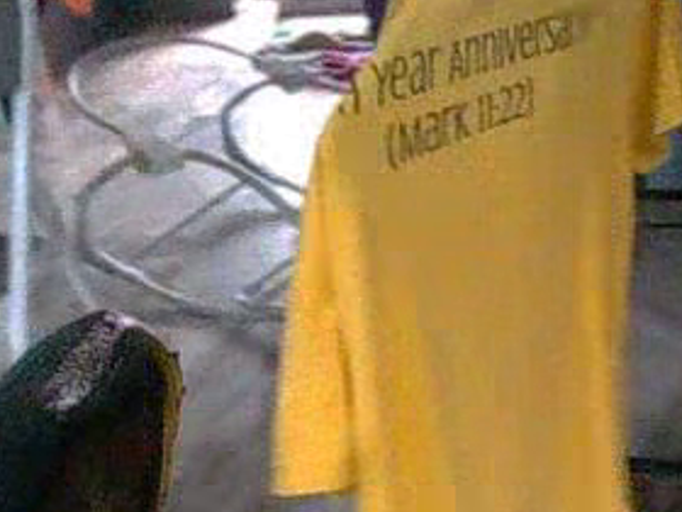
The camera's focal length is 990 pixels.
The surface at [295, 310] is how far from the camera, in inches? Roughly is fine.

The surface at [295, 310] sits about 22 in away.

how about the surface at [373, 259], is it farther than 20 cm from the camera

Yes.

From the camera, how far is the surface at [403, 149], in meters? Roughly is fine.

Looks like 0.55 m.

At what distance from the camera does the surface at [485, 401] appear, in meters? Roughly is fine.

About 0.66 m.

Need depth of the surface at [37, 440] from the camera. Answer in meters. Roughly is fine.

Close to 0.07 m.

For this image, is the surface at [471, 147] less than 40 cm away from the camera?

No.

